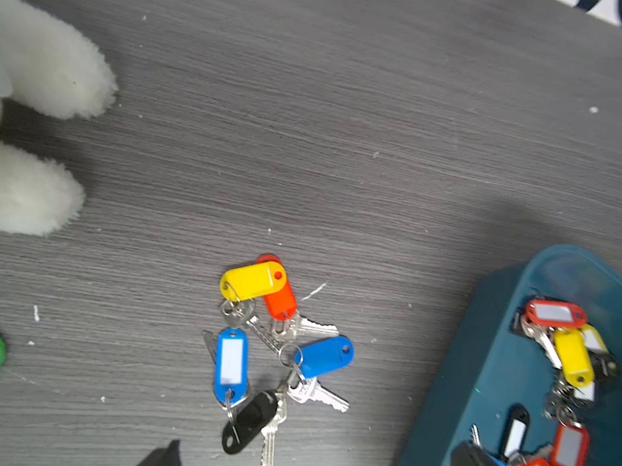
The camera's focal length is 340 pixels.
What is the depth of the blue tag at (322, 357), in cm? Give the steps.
Actual size ≈ 4.5 cm
Edges: (299, 365), (353, 347)
Size in the image = √((353 − 299)² + (365 − 347)²) = 57 px
Depth = focal length × actual size / size in the image = 340 × 4.5 / 57 = 26.8 cm
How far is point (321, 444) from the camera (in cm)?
25.7
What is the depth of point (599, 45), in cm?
38.0
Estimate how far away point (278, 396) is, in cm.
25.0
